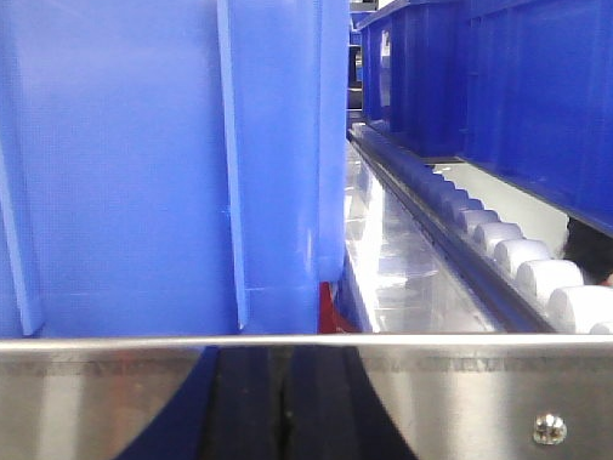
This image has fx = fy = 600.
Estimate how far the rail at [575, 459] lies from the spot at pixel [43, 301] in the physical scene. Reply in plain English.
The real-world distance between the spot at pixel [43, 301] and the rail at [575, 459] is approximately 0.173 metres.
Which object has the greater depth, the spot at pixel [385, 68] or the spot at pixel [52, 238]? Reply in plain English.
In this photo, of the spot at pixel [385, 68] and the spot at pixel [52, 238], the more distant one is the spot at pixel [385, 68].
